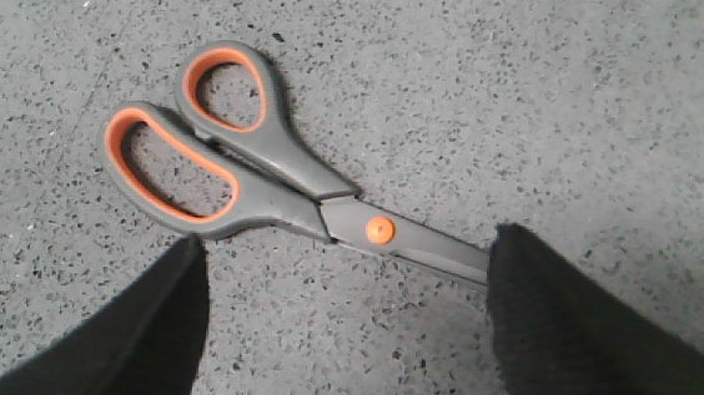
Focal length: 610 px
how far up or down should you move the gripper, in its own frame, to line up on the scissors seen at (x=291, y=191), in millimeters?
38 mm down

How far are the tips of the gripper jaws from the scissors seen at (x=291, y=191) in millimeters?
115 mm

